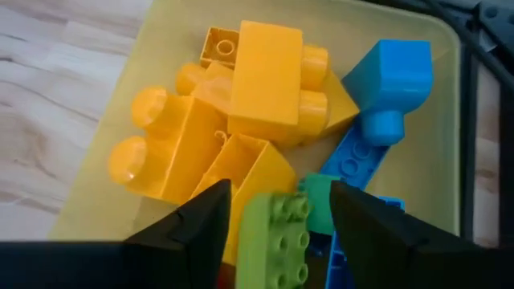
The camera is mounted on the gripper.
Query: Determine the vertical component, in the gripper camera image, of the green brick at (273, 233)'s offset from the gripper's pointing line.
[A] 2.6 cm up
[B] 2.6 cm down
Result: [B] 2.6 cm down
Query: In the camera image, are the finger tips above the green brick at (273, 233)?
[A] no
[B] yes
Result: [B] yes
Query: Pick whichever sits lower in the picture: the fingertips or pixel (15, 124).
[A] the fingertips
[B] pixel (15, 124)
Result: [A] the fingertips
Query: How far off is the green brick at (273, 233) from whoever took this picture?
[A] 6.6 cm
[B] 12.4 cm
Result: [B] 12.4 cm
